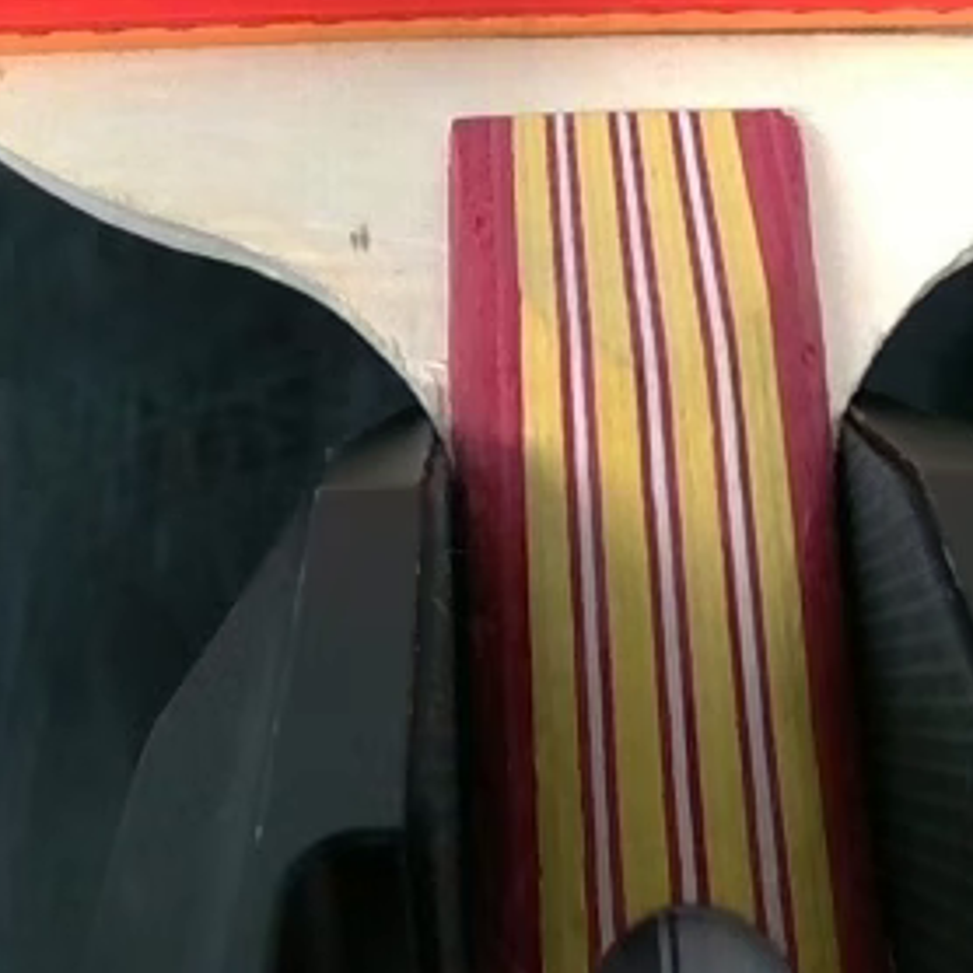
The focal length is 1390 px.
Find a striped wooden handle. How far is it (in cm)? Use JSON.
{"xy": [677, 925], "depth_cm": 7.3}
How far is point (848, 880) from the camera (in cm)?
7.4
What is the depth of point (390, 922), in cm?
5.9
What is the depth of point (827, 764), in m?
0.077
